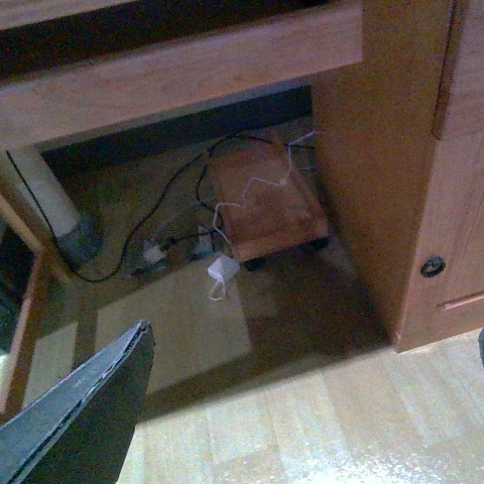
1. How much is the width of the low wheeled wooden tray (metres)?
0.231
